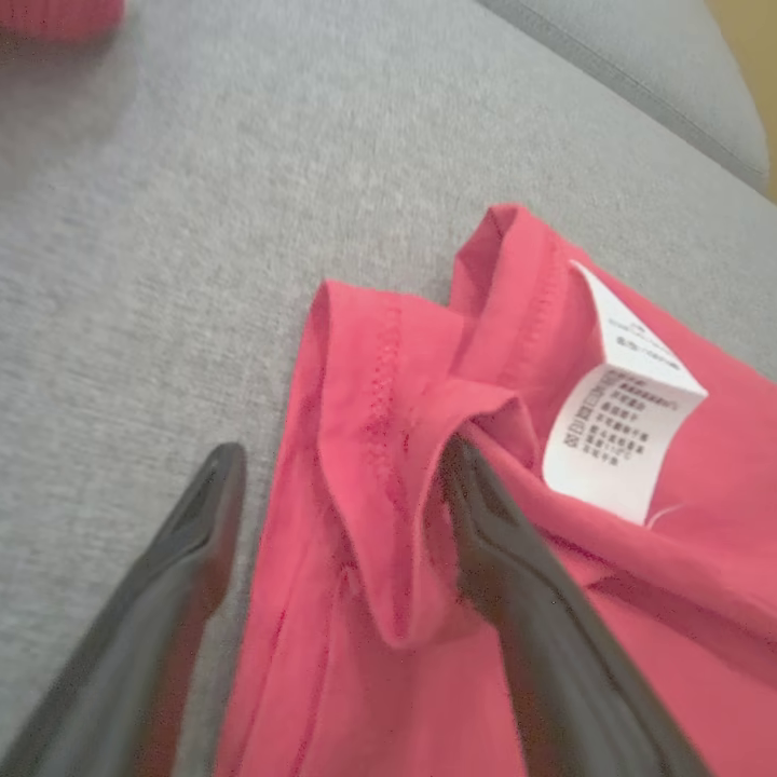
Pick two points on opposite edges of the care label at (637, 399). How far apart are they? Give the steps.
True size ≈ 2.7 cm
Edge pixels: (573, 388), (694, 410)
Apparent size = √((694 − 573)² + (410 − 388)²) = 123 px
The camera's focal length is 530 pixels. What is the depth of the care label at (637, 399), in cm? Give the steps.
Depth = focal length × true size ÷ apparent size = 530 × 2.7 ÷ 123 = 11.6 cm
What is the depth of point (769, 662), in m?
0.14
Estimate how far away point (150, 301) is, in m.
0.11
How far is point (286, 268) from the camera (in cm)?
12.9
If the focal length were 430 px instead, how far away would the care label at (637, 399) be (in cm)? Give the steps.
Depth = focal length × true size ÷ apparent size = 430 × 2.7 ÷ 123 = 9.4 cm
